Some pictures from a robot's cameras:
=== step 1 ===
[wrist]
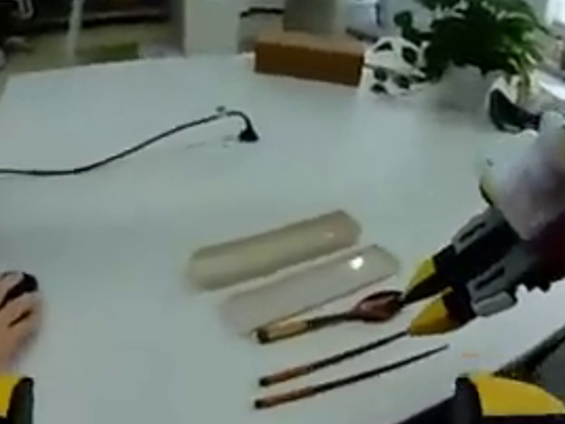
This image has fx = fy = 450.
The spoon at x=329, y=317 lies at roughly 50.0 cm from the camera.
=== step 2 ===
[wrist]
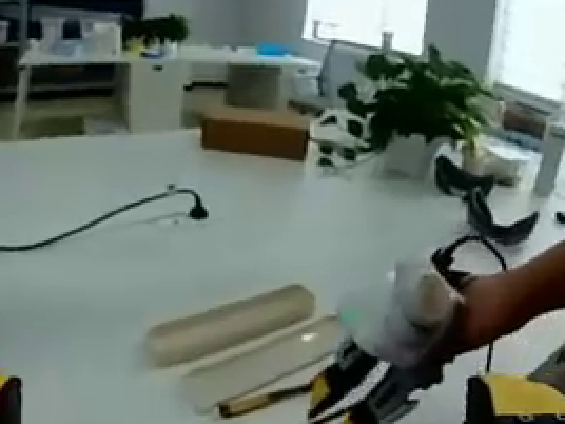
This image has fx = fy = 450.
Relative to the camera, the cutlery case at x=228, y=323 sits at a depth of 55.7 cm.
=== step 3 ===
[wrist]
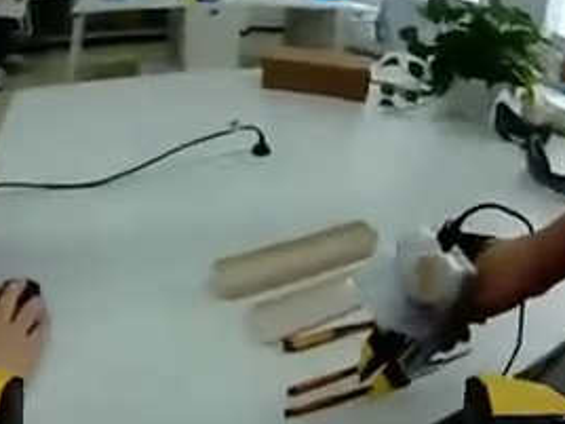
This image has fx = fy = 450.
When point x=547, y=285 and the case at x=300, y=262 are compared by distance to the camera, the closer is point x=547, y=285.
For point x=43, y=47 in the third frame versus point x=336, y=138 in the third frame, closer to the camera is point x=336, y=138 in the third frame.
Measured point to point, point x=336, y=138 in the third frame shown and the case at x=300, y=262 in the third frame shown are 45.4 cm apart.
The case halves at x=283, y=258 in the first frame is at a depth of 56.6 cm.
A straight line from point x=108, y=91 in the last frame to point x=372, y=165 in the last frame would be 74.4 cm long.
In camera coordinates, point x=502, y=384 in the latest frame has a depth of 9.8 cm.
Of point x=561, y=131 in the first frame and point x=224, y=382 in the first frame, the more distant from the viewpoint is point x=224, y=382 in the first frame.
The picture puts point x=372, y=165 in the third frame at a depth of 85.8 cm.
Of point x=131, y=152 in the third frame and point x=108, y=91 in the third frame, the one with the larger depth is point x=108, y=91 in the third frame.
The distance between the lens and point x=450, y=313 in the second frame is 28.7 cm.
